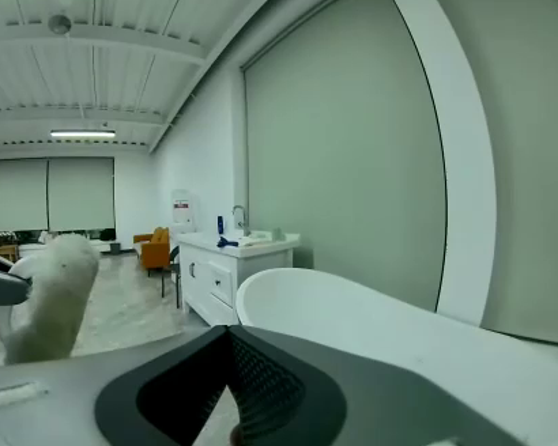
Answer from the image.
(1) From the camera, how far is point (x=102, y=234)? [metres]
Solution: I'd estimate 3.858m.
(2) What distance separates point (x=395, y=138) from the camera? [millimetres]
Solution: I'd estimate 1018mm.
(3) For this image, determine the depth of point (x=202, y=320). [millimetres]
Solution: Around 1625mm.
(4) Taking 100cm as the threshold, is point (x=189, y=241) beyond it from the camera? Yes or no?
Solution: yes
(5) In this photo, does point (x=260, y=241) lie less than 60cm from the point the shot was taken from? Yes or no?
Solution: no
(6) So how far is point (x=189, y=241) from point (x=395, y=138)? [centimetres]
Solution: It's about 146.5cm.
